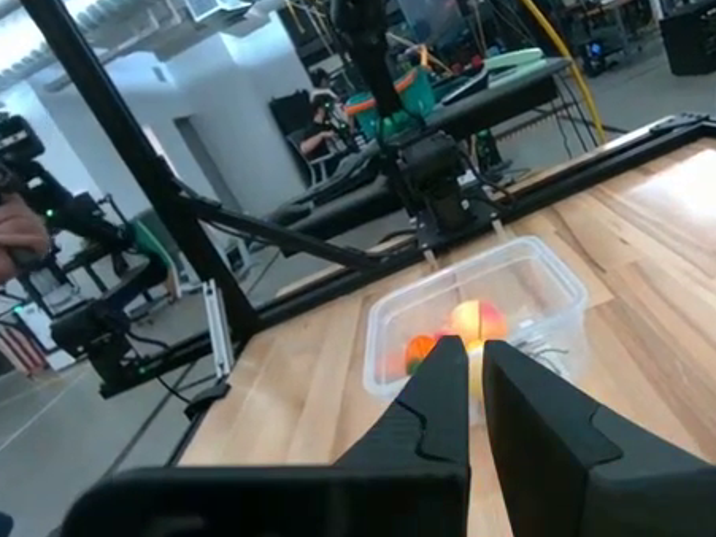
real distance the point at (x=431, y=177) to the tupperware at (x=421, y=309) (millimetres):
280
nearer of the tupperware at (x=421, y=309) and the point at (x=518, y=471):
point at (x=518, y=471)
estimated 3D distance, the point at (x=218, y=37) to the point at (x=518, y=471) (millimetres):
5792
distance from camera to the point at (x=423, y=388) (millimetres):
79
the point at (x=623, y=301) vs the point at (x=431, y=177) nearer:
point at (x=623, y=301)
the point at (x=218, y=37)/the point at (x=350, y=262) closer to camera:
point at (x=350, y=262)
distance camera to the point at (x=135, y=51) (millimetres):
5163
